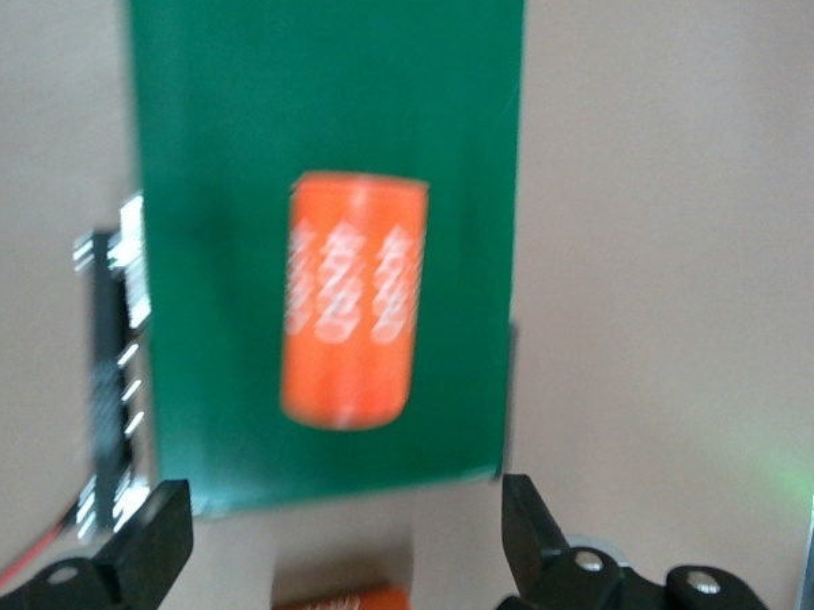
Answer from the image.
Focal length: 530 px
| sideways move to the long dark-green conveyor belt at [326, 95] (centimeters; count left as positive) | 1.1 |
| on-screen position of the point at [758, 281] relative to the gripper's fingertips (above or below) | above |
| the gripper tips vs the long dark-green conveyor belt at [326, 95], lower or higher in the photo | lower |
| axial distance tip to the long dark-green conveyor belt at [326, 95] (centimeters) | 4.2 |
